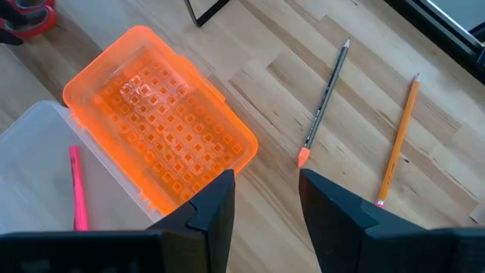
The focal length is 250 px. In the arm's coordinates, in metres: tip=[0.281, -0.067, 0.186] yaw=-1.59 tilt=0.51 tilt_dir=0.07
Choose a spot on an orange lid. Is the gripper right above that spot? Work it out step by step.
Orange lid: at (158, 130)
Spot straight below the gripper: (263, 176)
Offset right in the image ≈ -0.130 m
Offset up in the image ≈ 0.058 m
Image right, in the arm's axes = (cos(yaw), sin(yaw)) = (cos(-1.59), sin(-1.59)) = (-0.019, -1.000)
Image up, in the arm's axes = (-sin(yaw), cos(yaw)) = (1.000, -0.019)
Move = offset right * image right + offset up * image up = -0.130 * (-0.019, -1.000) + 0.058 * (1.000, -0.019) = (0.060, 0.129) m
New position = tip + move = (0.281, -0.067) + (0.060, 0.129) = (0.341, 0.062) m
Distance to move = sqrt(0.060^2 + 0.129^2) = 0.142 m
Lined up (within 0.02 m)? 0.142 >= 0.02, so no
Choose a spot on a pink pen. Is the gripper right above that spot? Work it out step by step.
Pink pen: at (76, 189)
Spot straight below the gripper: (263, 176)
Offset right in the image ≈ -0.226 m
Offset up in the image ≈ -0.015 m
Image right, in the arm's axes = (cos(yaw), sin(yaw)) = (cos(-1.59), sin(-1.59)) = (-0.019, -1.000)
Image up, in the arm's axes = (-sin(yaw), cos(yaw)) = (1.000, -0.019)
Move = offset right * image right + offset up * image up = -0.226 * (-0.019, -1.000) + (-0.015) * (1.000, -0.019) = (-0.011, 0.226) m
New position = tip + move = (0.281, -0.067) + (-0.011, 0.226) = (0.270, 0.159) m
Distance to move = sqrt((-0.011)^2 + 0.226^2) = 0.226 m
Lined up (within 0.02 m)? 0.226 >= 0.02, so no
